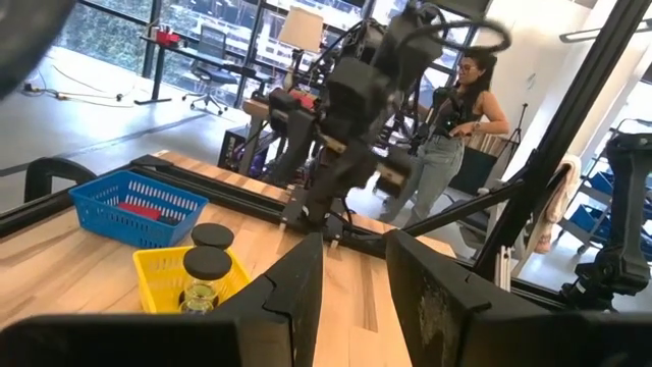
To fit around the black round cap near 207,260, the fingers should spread two inches.
